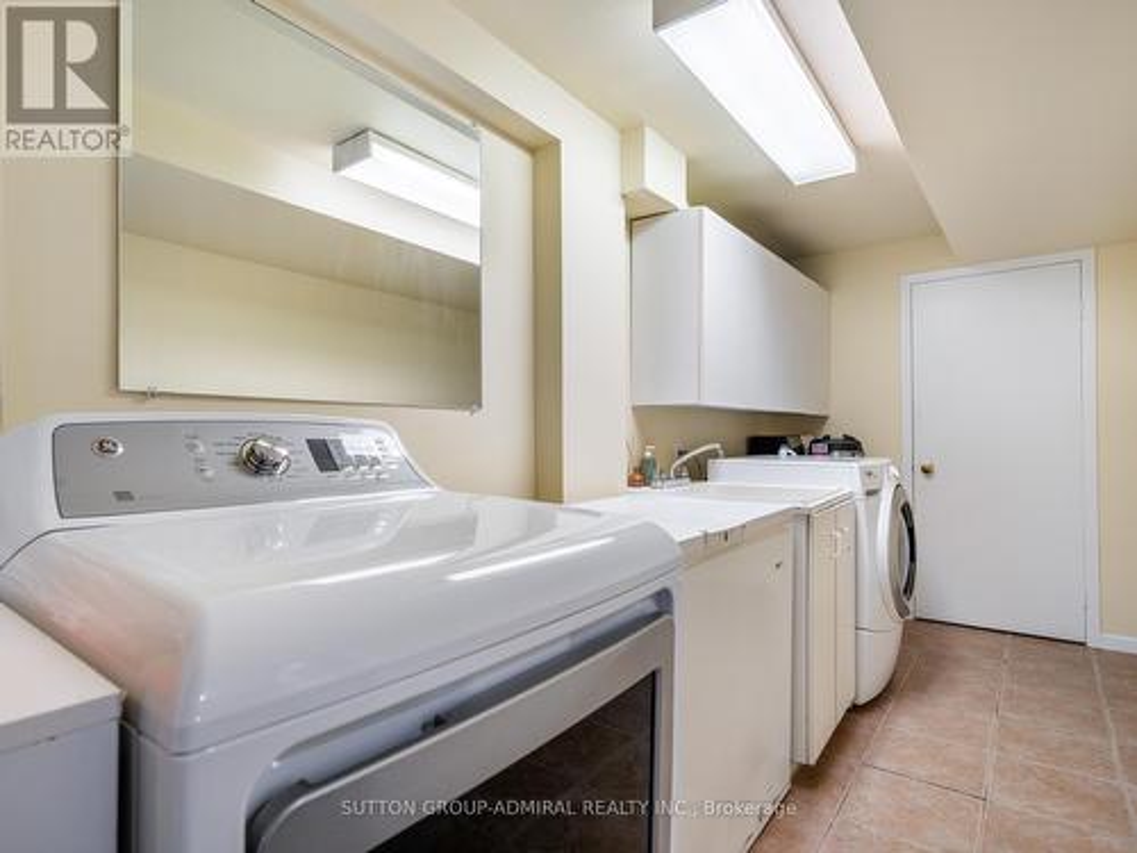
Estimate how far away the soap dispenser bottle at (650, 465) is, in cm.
254.1
